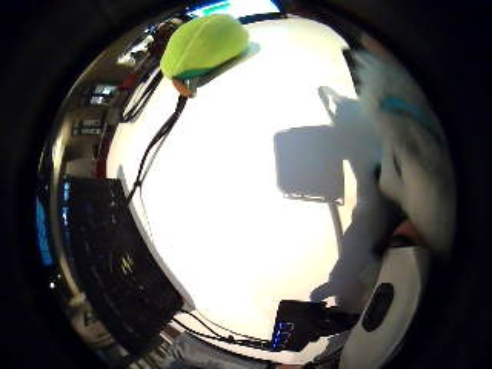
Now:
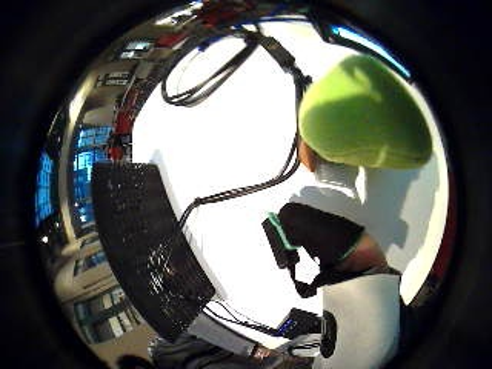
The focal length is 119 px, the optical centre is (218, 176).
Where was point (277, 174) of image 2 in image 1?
[182, 107]
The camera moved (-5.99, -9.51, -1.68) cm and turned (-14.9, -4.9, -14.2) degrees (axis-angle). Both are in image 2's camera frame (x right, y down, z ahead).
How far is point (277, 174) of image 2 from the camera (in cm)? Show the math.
Match in image 1: (182, 107)
Lens distortion: too large to triangulate
Depth ≈ 10.1 cm
